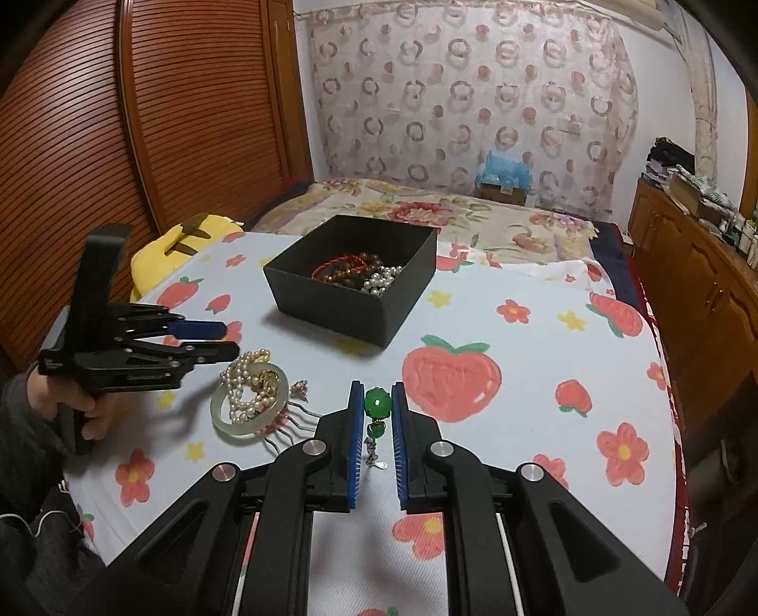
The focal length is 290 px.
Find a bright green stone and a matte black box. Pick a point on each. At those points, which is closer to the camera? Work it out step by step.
Bright green stone: at (377, 404), depth ≈ 11.3 cm
Matte black box: at (350, 303), depth ≈ 23.0 cm
Compare the depths: 11.3 < 23.0
Closer: bright green stone
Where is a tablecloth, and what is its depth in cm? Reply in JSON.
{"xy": [521, 341], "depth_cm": 23.9}
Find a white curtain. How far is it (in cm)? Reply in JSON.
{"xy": [473, 95], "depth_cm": 141.0}
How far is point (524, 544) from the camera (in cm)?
4.8
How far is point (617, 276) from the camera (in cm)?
72.4
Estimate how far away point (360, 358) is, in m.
0.24
